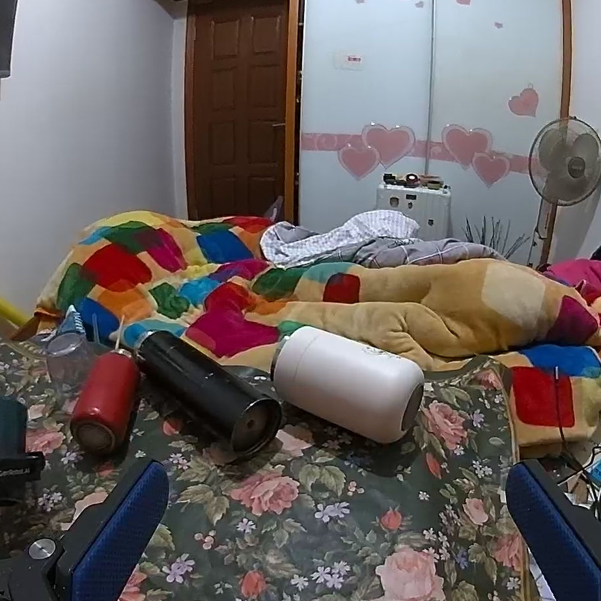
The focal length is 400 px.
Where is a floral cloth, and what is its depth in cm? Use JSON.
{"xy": [333, 598], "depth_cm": 25.3}
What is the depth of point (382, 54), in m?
1.708
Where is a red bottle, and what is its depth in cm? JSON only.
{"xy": [105, 407], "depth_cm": 34.4}
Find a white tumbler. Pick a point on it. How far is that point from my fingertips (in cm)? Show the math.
Where the fingertips would meet: at (335, 462), depth: about 12.9 cm
White tumbler: at (365, 389), depth: about 35.3 cm
Ahead = object depth - fingertip depth = 35.3 - 12.9 = 22.4 cm
Right of the fingertips: about 2.8 cm
Down from the fingertips: about -0.3 cm
Distance = sqrt(ahead^2 + right^2 + down^2) = sqrt(22.4^2 + 2.8^2 + (-0.3)^2) = 22.6 cm
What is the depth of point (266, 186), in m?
2.686
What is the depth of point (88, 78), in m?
1.441
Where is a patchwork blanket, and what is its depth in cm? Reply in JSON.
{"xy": [199, 280], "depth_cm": 98.0}
